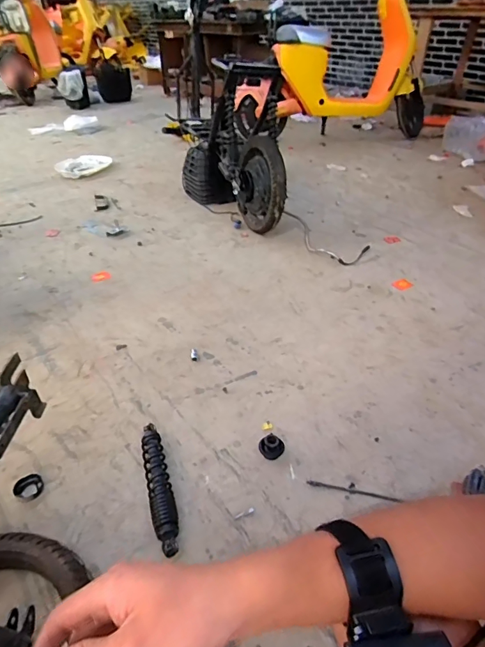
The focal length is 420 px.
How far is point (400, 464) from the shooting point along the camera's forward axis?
895 mm

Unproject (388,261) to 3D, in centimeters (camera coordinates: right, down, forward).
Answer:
(59.0, -25.0, 168.0)

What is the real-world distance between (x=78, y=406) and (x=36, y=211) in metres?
1.340

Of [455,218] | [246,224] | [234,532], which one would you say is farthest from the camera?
[455,218]

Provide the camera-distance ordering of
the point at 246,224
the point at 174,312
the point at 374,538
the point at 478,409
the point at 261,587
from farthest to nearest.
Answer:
1. the point at 246,224
2. the point at 174,312
3. the point at 478,409
4. the point at 374,538
5. the point at 261,587

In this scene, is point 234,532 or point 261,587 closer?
point 261,587

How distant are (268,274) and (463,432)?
83.4 centimetres

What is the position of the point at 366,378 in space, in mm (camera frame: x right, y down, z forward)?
(335, 148, 1128)

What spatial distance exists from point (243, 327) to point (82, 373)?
1.593 ft

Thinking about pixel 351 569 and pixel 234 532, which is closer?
pixel 351 569

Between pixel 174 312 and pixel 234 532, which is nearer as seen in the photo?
pixel 234 532

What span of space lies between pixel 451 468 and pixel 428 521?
2.360ft

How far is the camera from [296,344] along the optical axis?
4.068 feet

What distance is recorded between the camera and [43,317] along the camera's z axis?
1.312m

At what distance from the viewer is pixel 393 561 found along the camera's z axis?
27.3cm

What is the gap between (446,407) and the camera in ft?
3.396

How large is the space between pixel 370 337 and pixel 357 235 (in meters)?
0.727

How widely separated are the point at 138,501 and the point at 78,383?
0.402 metres

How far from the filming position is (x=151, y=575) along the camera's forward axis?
257 millimetres

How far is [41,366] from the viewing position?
1.150m

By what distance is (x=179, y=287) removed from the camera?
144.0cm

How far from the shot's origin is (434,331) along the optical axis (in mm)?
1297

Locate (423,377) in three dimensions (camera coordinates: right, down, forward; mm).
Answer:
(485, 145, 1123)
